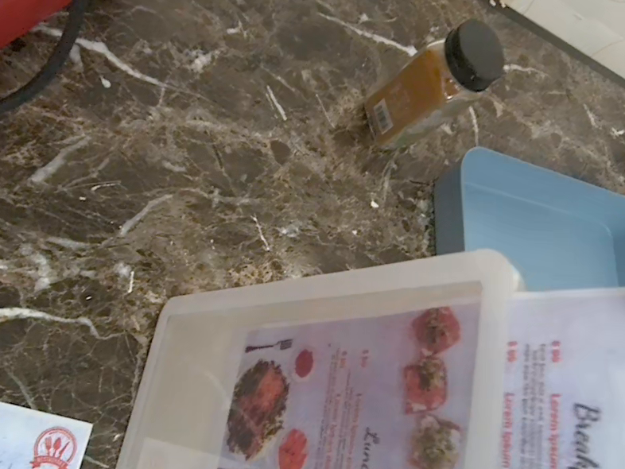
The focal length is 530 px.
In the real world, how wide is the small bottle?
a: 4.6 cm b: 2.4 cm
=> a
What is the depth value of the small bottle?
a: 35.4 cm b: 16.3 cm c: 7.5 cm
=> a
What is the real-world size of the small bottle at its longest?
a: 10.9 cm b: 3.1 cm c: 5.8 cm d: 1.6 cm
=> a
